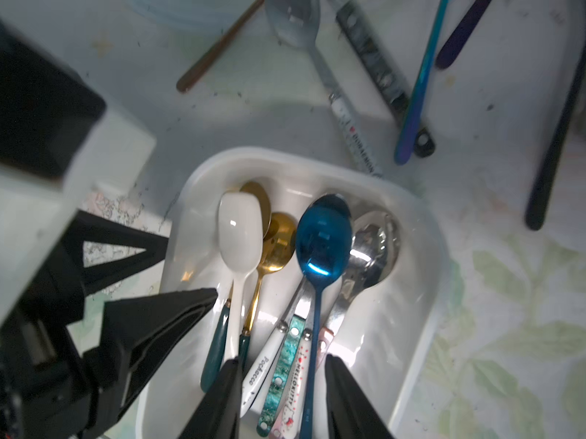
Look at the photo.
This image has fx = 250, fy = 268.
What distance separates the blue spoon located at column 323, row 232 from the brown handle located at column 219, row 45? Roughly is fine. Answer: 0.17 m
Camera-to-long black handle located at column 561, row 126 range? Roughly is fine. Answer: 0.18 m
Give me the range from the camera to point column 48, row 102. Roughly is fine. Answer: 0.06 m
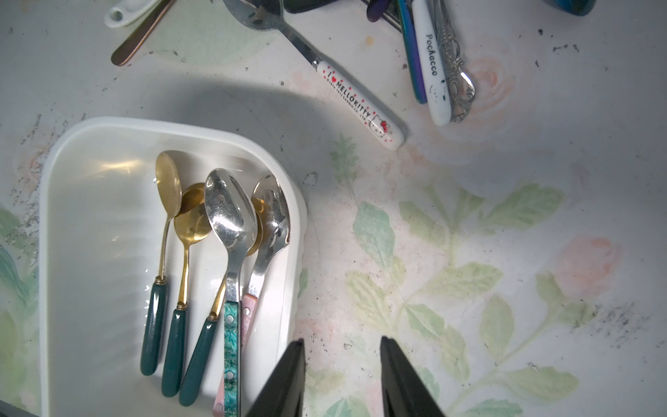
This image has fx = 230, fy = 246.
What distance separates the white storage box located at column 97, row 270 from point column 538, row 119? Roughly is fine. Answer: 0.35 m
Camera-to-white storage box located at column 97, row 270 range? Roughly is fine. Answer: 0.18 m
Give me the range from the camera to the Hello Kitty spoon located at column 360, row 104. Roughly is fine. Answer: 0.18 m
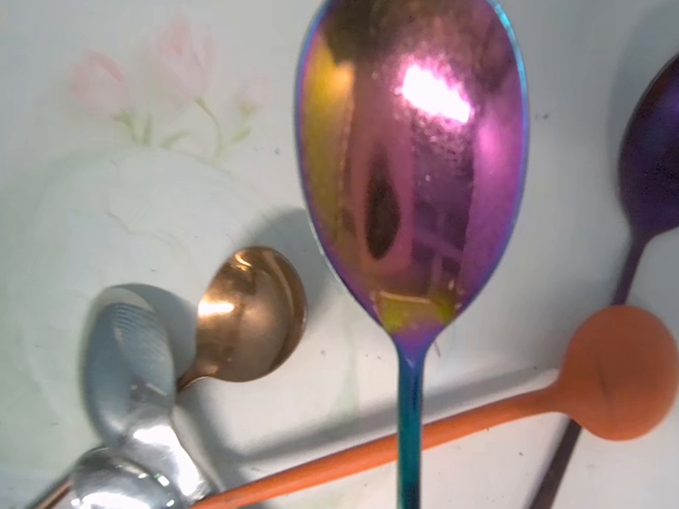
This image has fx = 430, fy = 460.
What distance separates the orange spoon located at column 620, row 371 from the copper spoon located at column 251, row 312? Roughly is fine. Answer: 0.12 m
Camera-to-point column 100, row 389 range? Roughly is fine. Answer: 0.17 m
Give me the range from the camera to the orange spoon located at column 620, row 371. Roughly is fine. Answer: 0.12 m
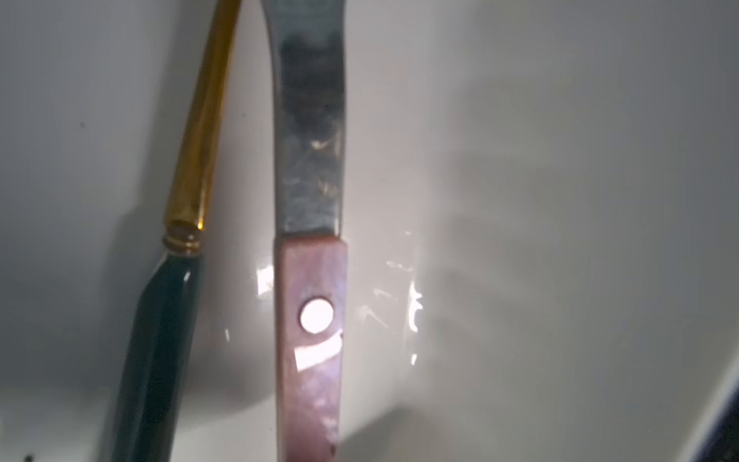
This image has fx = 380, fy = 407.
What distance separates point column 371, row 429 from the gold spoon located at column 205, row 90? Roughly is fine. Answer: 0.12 m
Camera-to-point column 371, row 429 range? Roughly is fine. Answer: 0.13 m
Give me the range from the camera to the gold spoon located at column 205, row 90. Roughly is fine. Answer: 0.07 m
